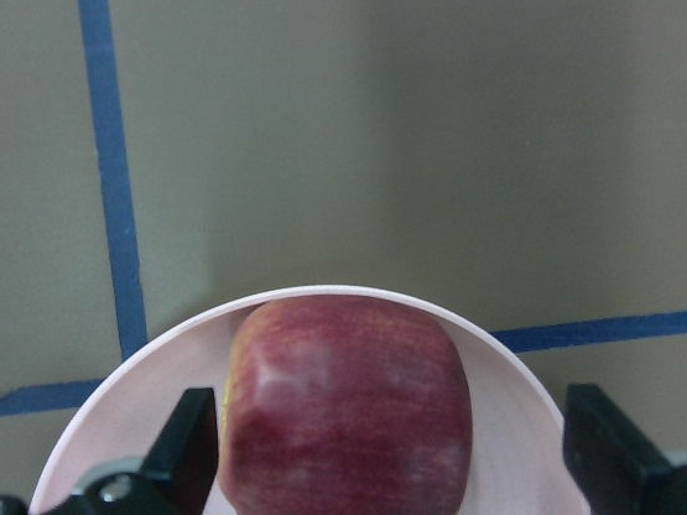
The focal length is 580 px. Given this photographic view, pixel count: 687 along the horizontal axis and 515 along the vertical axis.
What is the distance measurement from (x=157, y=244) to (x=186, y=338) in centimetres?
3.7

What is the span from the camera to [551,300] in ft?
0.76

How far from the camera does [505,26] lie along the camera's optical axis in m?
0.22

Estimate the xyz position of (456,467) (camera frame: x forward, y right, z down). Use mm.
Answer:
(161, 31, 59)

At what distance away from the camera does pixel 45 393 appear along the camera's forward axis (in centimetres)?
20.8

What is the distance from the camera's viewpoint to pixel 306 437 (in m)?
0.15

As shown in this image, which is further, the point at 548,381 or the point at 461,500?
the point at 548,381

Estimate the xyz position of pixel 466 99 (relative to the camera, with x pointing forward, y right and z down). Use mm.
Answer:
(219, 46, -60)

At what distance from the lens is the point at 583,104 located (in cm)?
22.5

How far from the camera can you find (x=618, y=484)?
11.5 centimetres

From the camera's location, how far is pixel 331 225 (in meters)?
0.22

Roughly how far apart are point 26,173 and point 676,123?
24.6 cm

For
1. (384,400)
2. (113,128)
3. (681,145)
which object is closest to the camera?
(384,400)

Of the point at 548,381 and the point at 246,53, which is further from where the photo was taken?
the point at 548,381

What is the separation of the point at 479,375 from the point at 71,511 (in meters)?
0.15

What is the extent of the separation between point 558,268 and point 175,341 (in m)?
0.15

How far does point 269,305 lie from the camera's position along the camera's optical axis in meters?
0.19

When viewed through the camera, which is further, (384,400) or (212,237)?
(212,237)

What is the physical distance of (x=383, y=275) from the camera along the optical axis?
22.1 cm

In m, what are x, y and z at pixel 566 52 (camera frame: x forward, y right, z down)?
(0.222, 0.086, -0.079)

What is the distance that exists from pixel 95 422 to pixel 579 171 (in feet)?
0.65

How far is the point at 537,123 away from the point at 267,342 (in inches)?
5.33

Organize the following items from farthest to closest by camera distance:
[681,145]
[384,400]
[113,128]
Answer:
1. [681,145]
2. [113,128]
3. [384,400]
